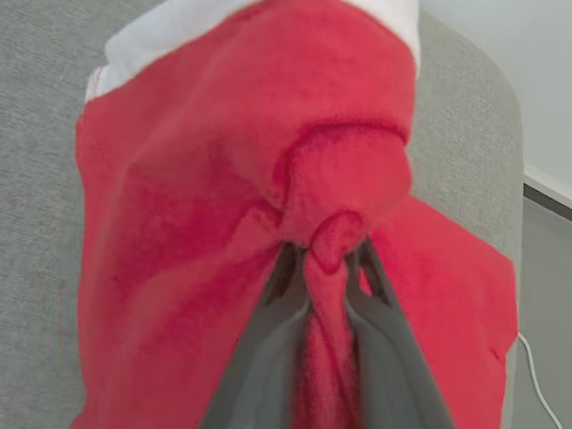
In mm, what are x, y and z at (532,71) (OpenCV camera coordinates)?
(333, -195, 547)

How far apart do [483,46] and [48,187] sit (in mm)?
534

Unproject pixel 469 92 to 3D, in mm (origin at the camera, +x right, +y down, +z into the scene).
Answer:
(157, -105, 352)

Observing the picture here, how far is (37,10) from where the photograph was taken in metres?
0.22

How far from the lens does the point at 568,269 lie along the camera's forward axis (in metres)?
0.82

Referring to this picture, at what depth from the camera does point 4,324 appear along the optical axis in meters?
0.19

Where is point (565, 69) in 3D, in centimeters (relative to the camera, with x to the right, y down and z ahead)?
(36.8, -19.3, 52.5)

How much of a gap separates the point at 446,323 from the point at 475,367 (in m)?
0.03

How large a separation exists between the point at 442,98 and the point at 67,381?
0.31 m

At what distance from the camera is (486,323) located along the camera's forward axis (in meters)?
0.26

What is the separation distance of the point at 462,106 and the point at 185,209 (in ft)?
0.96

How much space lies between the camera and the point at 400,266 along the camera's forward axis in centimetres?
24.1

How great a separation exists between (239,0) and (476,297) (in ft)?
0.74

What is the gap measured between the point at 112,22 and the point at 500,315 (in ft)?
0.94

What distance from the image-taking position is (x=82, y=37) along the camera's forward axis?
0.747 ft

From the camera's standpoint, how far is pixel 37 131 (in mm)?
210

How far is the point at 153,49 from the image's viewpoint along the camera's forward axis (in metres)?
0.13

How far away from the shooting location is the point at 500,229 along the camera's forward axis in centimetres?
31.6
